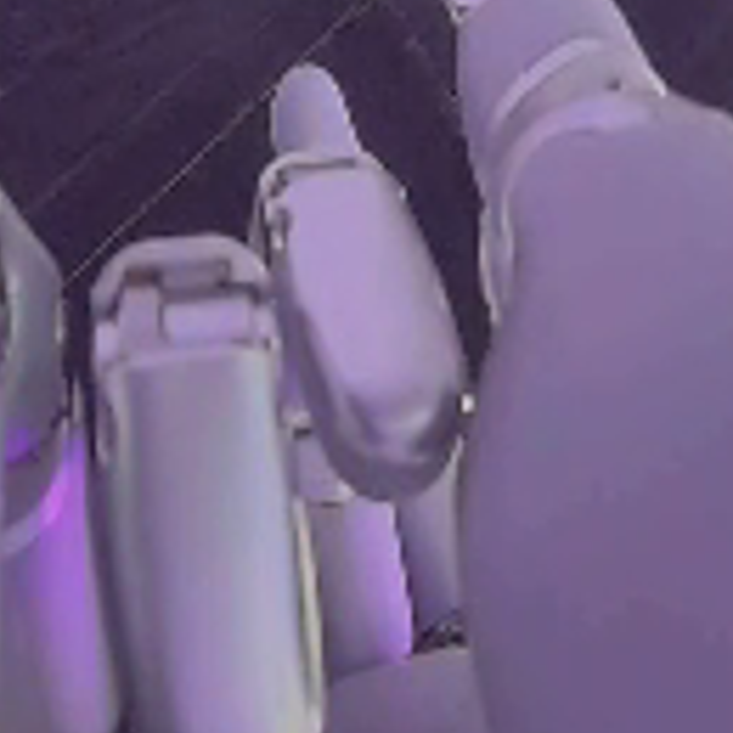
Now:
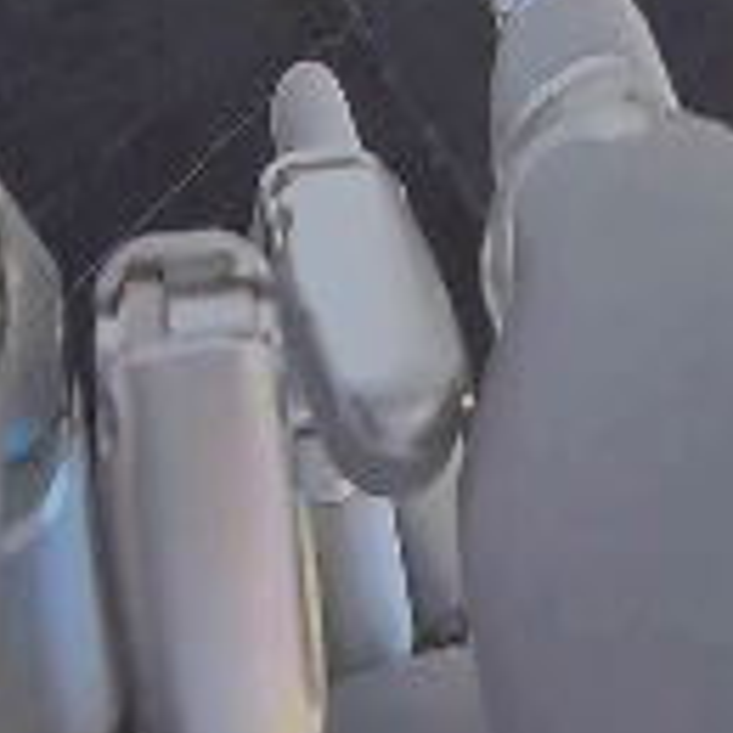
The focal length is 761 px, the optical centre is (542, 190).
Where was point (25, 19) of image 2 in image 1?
out of view
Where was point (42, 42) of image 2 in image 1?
[71, 11]
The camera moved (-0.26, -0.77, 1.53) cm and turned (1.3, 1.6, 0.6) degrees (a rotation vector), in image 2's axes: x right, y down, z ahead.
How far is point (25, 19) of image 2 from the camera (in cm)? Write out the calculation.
In image 1: out of view, so can't triangulate
Estimated depth ~ 66.1 cm
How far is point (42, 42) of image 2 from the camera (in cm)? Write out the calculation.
In image 1: (71, 11)
Lens distortion: too large to triangulate
Estimated depth ~ 67.4 cm
